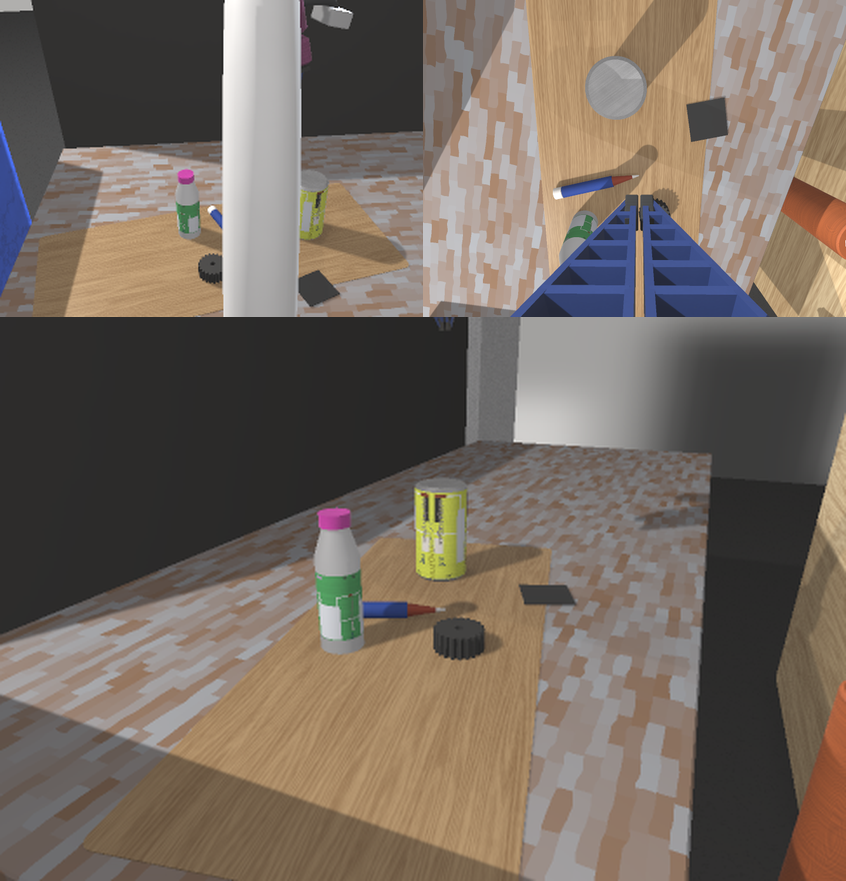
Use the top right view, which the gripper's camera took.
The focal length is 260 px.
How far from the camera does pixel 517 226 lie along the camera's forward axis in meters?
0.440

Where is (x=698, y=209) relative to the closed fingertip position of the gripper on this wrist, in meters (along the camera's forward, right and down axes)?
(0.330, 0.108, 0.069)

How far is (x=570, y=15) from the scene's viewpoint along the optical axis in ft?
1.187

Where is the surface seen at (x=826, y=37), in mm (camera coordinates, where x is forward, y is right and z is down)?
(386, 286, -181)

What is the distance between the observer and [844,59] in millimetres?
737

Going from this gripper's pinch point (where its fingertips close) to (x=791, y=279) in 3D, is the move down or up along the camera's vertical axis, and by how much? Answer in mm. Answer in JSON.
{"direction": "down", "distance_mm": 344}

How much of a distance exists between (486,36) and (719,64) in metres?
0.337

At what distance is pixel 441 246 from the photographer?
1.454 ft

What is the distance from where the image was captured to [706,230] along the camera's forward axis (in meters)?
0.460

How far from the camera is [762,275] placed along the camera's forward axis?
902 mm

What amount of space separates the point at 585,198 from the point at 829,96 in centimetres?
77.8

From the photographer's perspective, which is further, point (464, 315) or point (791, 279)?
point (791, 279)

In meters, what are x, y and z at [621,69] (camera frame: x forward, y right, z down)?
(0.267, -0.014, -0.092)

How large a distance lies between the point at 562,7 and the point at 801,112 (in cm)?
39.5

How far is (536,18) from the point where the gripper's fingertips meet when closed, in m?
0.353

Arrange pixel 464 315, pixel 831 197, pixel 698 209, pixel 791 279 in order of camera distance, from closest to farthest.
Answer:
pixel 698 209 → pixel 464 315 → pixel 831 197 → pixel 791 279

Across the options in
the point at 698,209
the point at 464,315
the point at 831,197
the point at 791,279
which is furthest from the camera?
the point at 791,279

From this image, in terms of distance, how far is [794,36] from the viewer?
1.259ft

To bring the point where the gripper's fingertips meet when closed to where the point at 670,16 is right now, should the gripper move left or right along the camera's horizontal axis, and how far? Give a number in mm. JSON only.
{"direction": "right", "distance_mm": 49}

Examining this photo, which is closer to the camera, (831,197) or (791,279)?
(831,197)

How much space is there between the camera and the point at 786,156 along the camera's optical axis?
43.1 cm

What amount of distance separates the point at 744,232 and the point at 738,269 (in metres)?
0.077

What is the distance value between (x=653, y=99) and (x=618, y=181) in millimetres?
138

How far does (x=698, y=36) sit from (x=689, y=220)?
295 millimetres

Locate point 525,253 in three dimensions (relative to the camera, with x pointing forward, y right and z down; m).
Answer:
(0.454, -0.191, 0.168)

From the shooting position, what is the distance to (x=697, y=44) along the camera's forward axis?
1.244 feet
